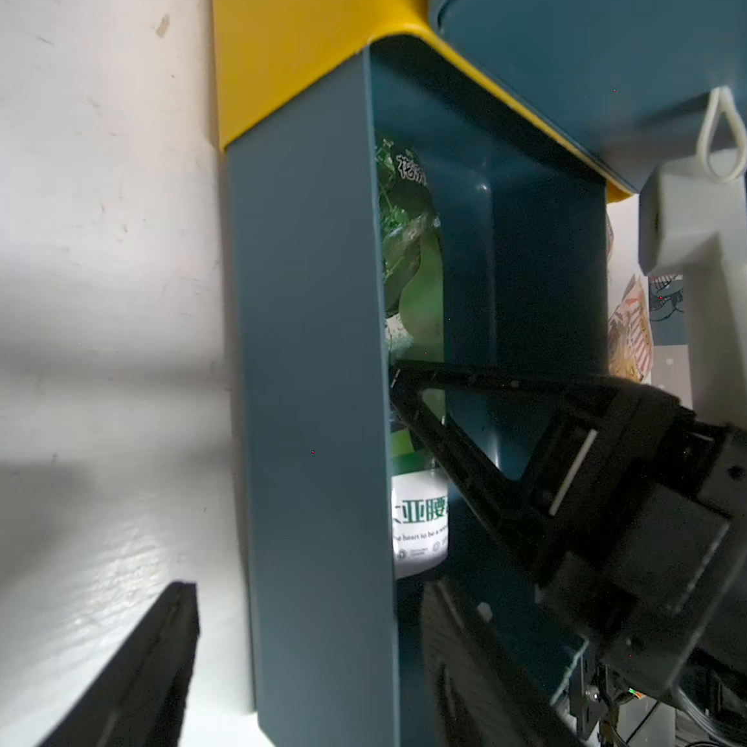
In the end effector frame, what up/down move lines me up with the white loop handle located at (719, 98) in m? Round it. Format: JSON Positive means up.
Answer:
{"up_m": 0.09}
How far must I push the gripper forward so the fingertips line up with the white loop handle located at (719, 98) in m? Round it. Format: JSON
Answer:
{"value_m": 0.06}
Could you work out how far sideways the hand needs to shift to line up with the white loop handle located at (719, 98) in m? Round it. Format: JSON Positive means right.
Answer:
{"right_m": 0.10}
